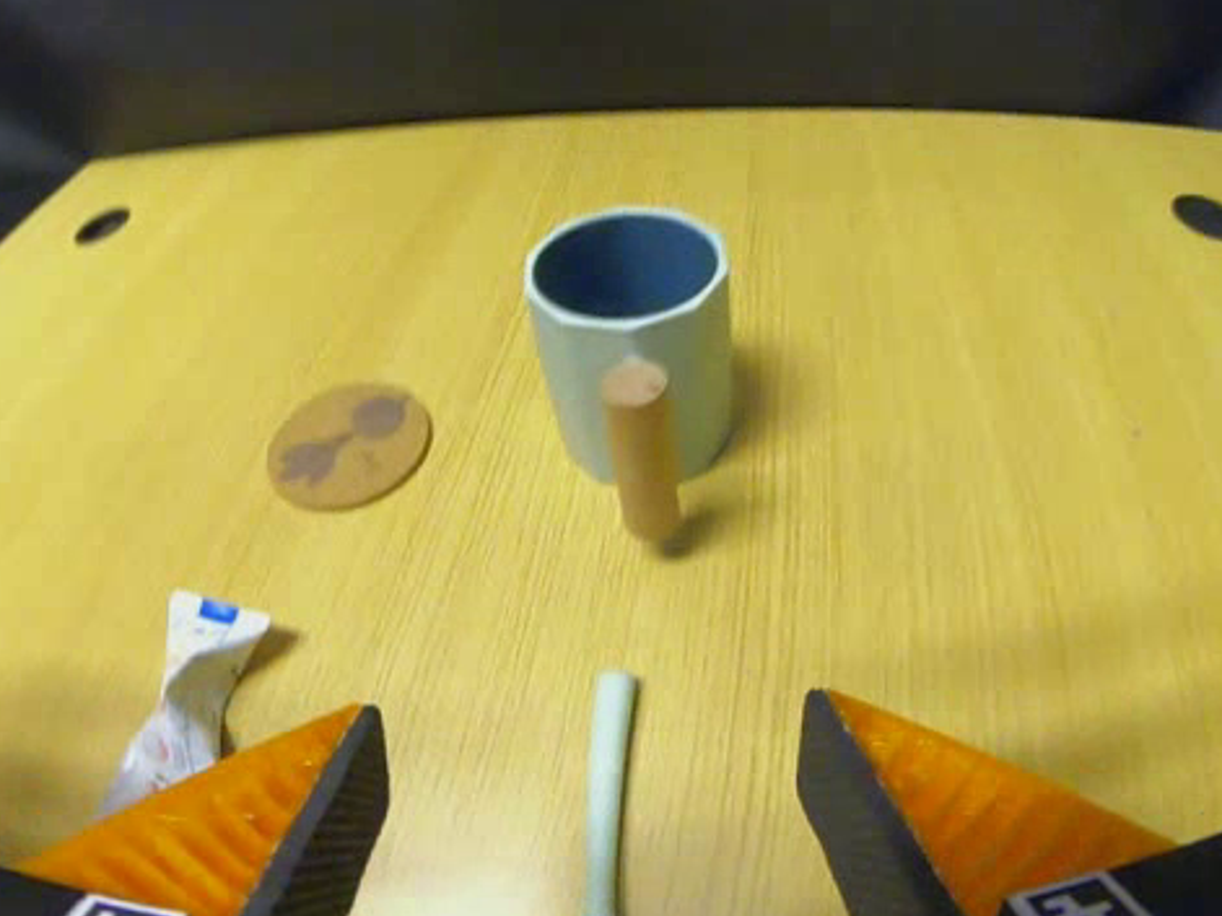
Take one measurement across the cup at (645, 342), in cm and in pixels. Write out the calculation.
Physical size ≈ 6.9 cm
Edges: (538, 348), (730, 339)
Size in pixels = √((730 - 538)² + (348 - 339)²) = 192 px
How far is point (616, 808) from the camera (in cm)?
23.5
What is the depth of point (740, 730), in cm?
25.4
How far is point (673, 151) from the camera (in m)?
0.560
